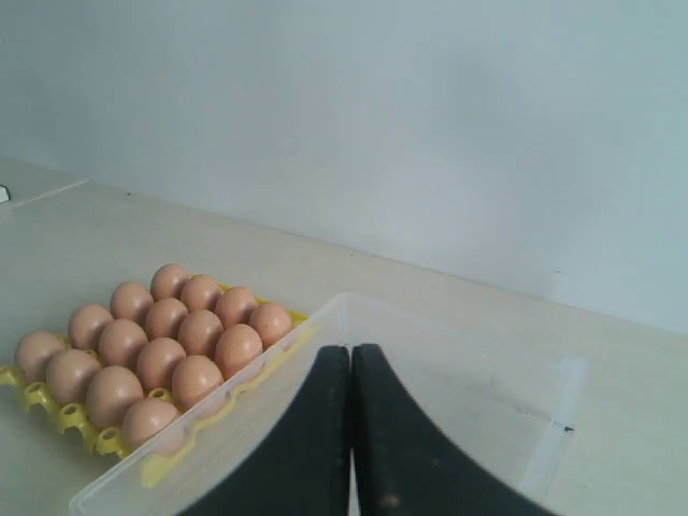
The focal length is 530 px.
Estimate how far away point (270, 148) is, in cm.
77.9
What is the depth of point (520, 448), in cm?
45.3
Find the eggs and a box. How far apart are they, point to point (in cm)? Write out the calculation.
Eggs: pixel (162, 344), depth ≈ 45.9 cm
Box: pixel (538, 431), depth ≈ 47.0 cm
Offset in the image plane ≈ 33.6 cm
Depth offset = 47.0 - 45.9 = 1.1 cm
Total distance = sqrt(offset in the image plane^2 + depth offset^2) = sqrt(33.6^2 + 1.1^2) = 33.6 cm
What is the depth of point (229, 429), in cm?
45.3
